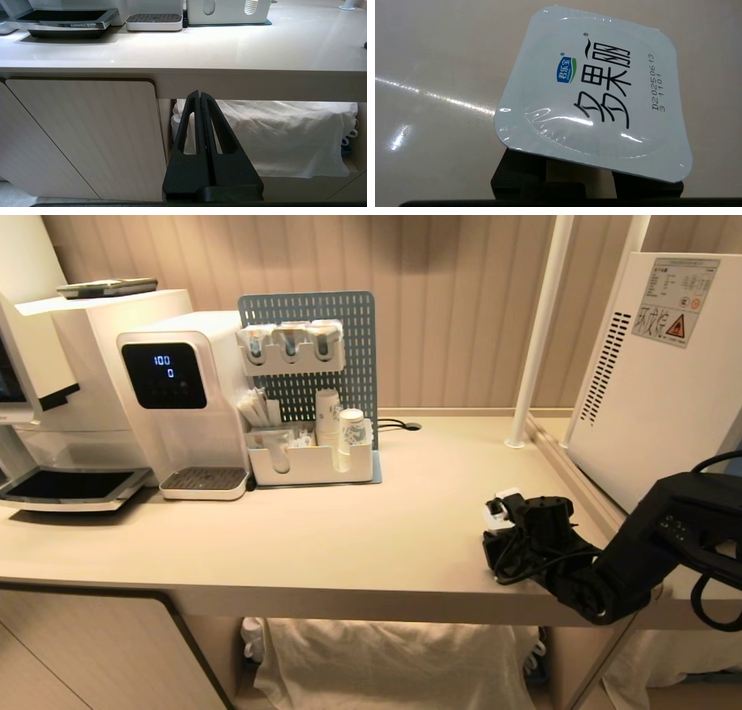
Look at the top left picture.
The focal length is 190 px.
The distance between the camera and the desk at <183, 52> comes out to 511mm.
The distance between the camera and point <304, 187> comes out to 893mm.
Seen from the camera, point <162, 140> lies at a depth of 656mm.
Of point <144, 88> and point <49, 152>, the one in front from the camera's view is point <144, 88>.
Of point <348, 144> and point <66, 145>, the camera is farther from point <348, 144>.
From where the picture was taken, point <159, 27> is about 606mm away.
